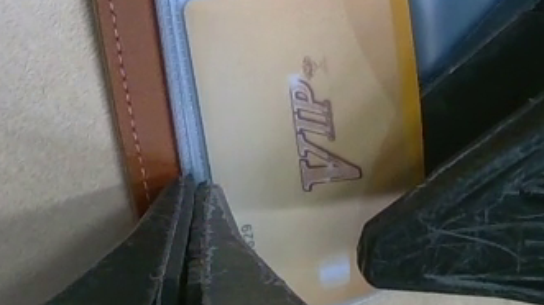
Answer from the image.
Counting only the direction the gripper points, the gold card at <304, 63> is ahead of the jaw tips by 2 centimeters.
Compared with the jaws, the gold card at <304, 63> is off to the right.
